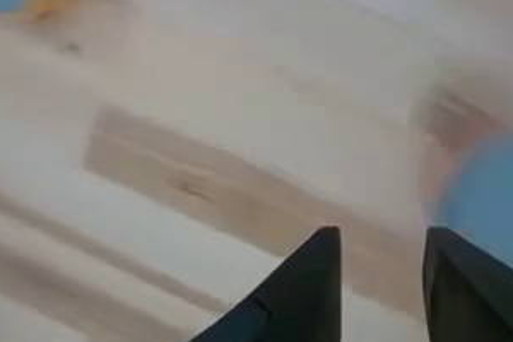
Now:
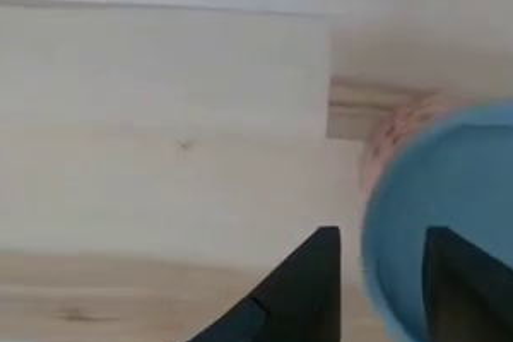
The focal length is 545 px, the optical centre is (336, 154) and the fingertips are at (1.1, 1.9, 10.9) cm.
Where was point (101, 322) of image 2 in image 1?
[202, 198]
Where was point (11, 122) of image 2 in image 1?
[193, 34]
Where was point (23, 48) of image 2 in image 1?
out of view
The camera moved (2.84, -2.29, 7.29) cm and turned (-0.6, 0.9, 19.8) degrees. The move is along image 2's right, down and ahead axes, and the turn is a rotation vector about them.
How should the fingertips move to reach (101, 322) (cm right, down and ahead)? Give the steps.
Same point in image 1: (202, 198)
Lens distortion: small
With the camera's turn undone = (202, 198) rotated by (0.6, -0.9, -19.8) degrees = (215, 237)
Disparity in x = 215 - 101 = 114 px
Pixels from centre = 215 - 336 = -121 px
Depth = (focal length × move right - pixels from centre × move ahead) / disparity = (545 × 2.84 - (-121) × 7.29) / 114 = (1547.8 - (-882.09)) / 114 = 2429.89 / 114 = 21.3 cm
Right of the camera = (x - centre x) × depth / focal length = (101 - 336) × 21.3 / 545 = -9.2 cm
Down from the camera = (y - centre y) × depth / focal length = (322 - 154) × 21.3 / 545 = 6.6 cm
From the fingertips = (right, down, depth) - fingertips = (-9.2, 6.6, 21.3) - (1.1, 1.9, 10.9) = (-10.3, 4.7, 10.4) cm
Is that point where the fingertips would close? no
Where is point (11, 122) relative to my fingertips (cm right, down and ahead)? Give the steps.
Same point in image 1: (193, 34)
Lens distortion: small
With the camera's turn undone = (193, 34) rotated by (0.6, -0.9, -19.8) degrees = (150, 85)
Disparity in x = 150 - 11 = 139 px
Pixels from centre = 150 - 336 = -186 px
Depth = (focal length × move right - pixels from centre × move ahead) / disparity = (545 × 2.84 - (-186) × 7.29) / 139 = (1547.8 - (-1355.94)) / 139 = 2903.74 / 139 = 20.9 cm
Right of the camera ≈ -12.6 cm
Down from the camera ≈ -1.3 cm
From the fingertips = (right, down, depth) - fingertips = (-12.6, -1.3, 20.9) - (1.1, 1.9, 10.9) = (-13.7, -3.2, 10.0) cm
Is that point where the fingertips would close? no
